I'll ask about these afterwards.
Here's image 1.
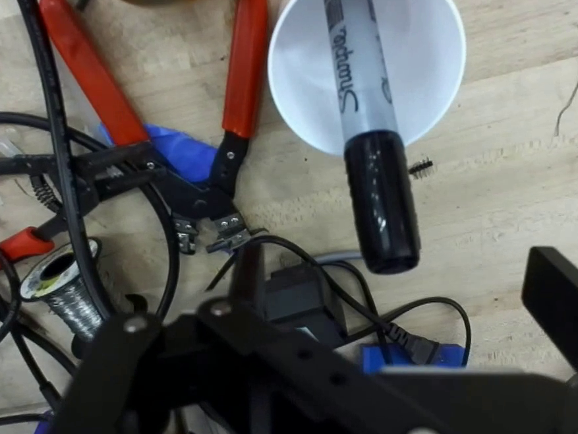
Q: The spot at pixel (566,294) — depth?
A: 13.3 cm
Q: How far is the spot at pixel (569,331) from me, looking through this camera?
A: 13.2 cm
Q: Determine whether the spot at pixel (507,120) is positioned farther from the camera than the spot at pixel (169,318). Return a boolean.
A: false
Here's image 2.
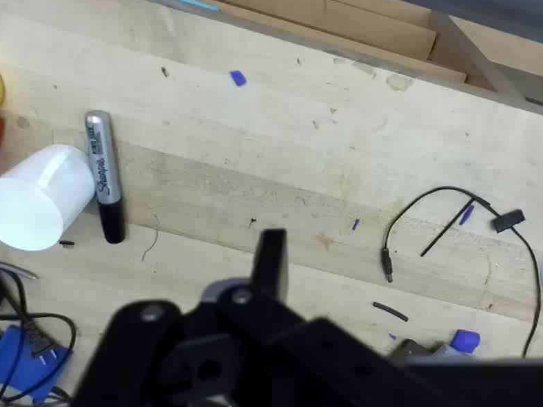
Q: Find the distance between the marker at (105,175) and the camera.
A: 50.4 cm
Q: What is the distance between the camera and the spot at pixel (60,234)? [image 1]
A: 31.0 cm
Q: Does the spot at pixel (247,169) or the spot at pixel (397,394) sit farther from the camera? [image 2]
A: the spot at pixel (247,169)
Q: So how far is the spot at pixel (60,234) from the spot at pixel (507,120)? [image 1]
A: 28.1 cm
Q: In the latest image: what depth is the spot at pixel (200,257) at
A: 56.4 cm
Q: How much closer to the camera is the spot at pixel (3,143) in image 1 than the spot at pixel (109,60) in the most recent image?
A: 19.2 cm
